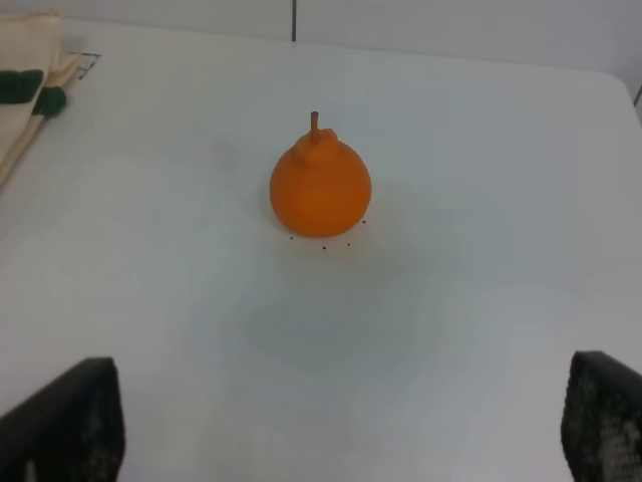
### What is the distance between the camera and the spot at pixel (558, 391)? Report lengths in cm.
39.8

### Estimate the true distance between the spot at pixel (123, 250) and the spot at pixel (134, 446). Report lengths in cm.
15.5

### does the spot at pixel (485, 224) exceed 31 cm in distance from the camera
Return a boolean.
True

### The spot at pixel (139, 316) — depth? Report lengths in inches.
16.7

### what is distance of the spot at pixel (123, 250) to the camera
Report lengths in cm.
46.3

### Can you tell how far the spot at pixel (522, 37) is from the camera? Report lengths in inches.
24.3

